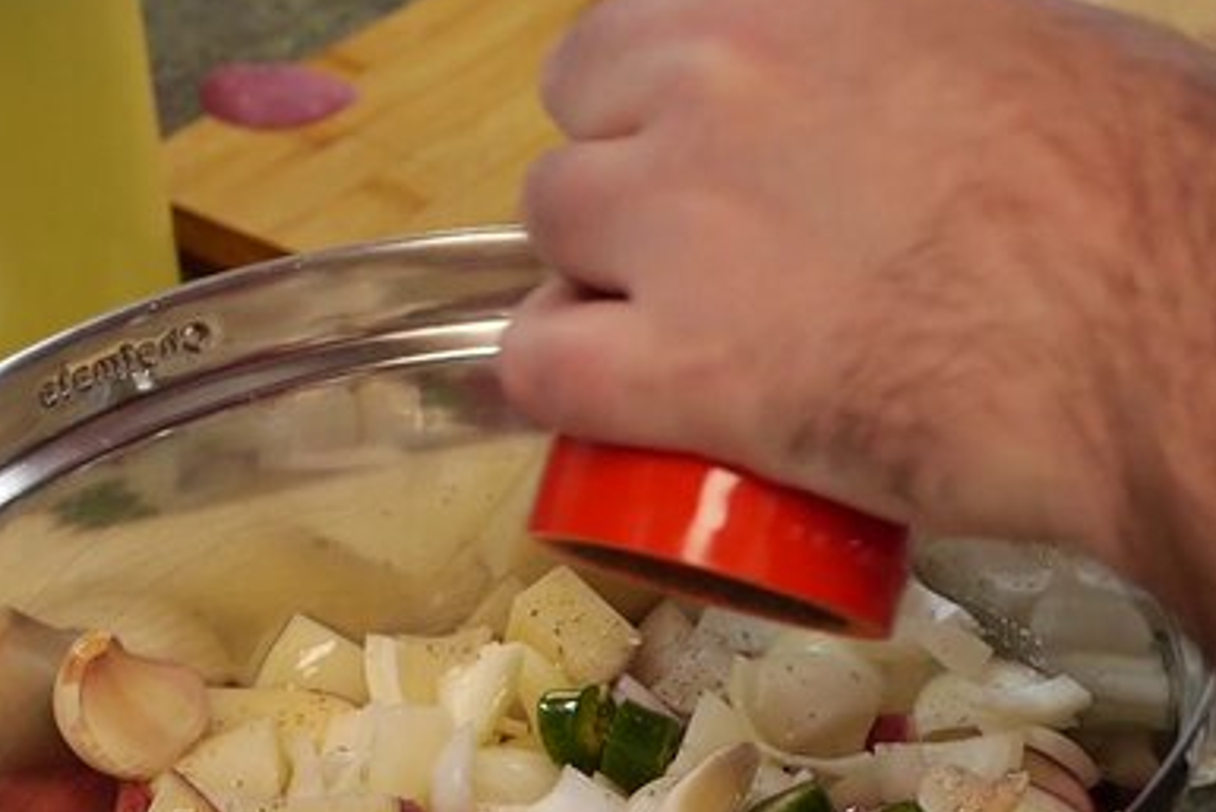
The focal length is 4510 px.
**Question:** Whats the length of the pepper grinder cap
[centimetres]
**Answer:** Maybe 6.2 cm.

